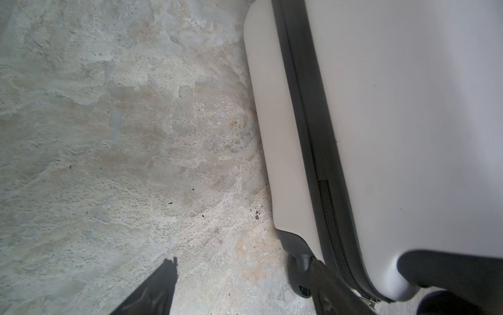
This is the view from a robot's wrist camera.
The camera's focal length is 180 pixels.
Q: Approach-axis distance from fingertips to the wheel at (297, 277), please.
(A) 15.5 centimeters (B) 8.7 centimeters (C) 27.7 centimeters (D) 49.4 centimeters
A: B
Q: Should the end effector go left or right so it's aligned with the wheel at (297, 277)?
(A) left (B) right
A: B
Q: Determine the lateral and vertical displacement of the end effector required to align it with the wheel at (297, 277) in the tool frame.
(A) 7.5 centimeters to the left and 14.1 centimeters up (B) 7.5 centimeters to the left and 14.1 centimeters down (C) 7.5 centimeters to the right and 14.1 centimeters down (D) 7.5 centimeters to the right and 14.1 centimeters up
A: C
